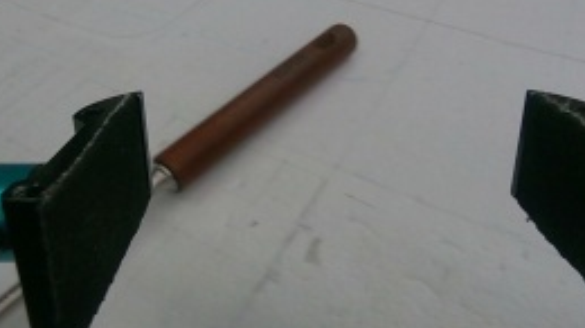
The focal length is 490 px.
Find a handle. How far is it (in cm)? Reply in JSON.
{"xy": [246, 113], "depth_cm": 20.8}
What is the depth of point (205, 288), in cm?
16.4
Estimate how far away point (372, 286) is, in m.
0.163
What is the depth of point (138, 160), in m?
0.095
